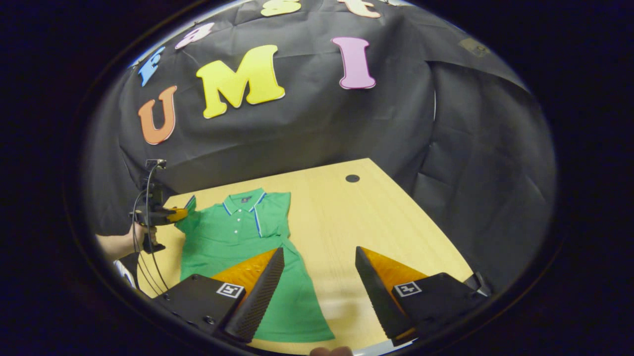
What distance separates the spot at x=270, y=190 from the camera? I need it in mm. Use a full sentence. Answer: Looking through the camera, the spot at x=270, y=190 is about 593 mm away.
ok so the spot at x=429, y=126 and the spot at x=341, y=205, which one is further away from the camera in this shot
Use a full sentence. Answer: Of the pair the spot at x=429, y=126 and the spot at x=341, y=205, the one farther out is the spot at x=429, y=126.
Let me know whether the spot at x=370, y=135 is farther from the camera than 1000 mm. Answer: No.
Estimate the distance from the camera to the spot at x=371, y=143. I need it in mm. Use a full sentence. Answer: Along the camera's viewing axis, the spot at x=371, y=143 is 660 mm out.
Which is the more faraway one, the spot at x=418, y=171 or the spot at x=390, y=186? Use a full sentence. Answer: Of the two, the spot at x=418, y=171 and the spot at x=390, y=186, the farther is the spot at x=418, y=171.
